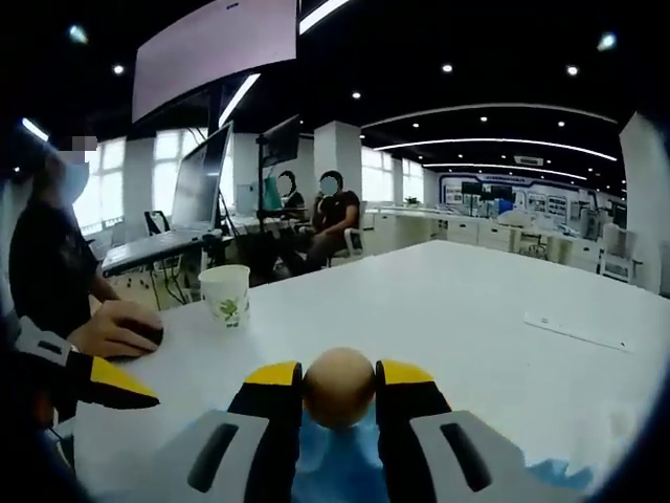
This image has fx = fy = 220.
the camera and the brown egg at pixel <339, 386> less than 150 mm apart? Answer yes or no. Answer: yes
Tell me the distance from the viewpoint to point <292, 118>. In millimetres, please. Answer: Roughly 1350 mm from the viewpoint.
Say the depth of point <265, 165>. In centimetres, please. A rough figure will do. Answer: Depth: 160 cm.
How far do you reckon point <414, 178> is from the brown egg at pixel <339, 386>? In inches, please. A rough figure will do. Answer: That's roughly 244 in.
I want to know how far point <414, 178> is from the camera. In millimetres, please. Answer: Point <414, 178> sits about 5476 mm away.
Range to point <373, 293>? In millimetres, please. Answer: Maybe 402 mm.
